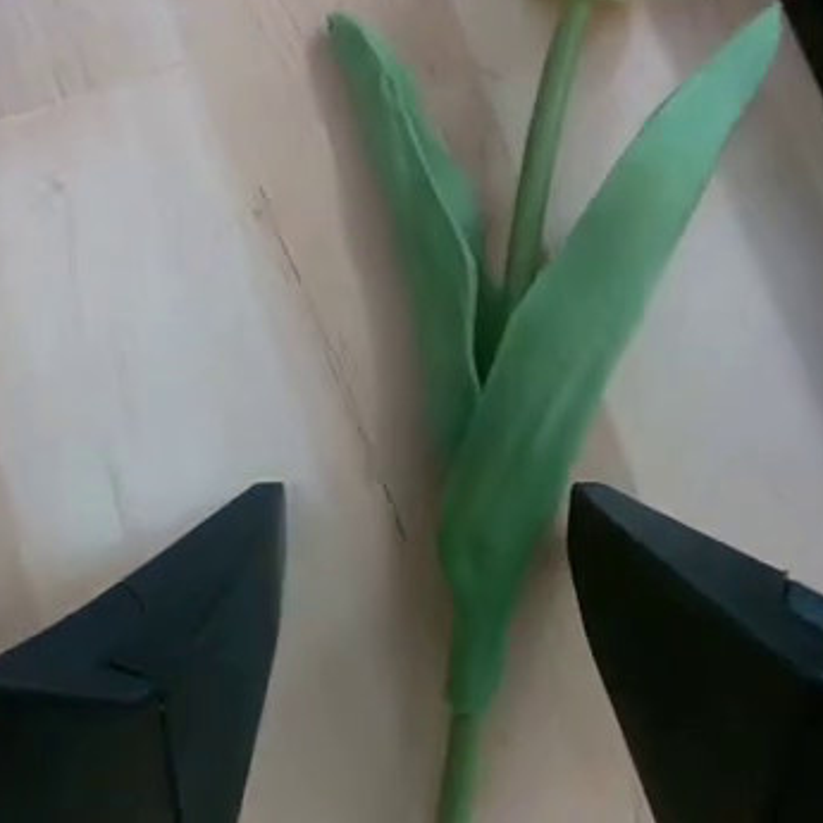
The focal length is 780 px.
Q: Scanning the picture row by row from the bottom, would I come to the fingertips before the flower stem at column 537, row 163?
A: yes
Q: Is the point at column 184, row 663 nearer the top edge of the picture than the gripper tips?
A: no
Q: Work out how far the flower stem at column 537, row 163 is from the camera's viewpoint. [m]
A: 0.115
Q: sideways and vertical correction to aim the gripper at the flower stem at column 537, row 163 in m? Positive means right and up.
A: [0.014, 0.047]
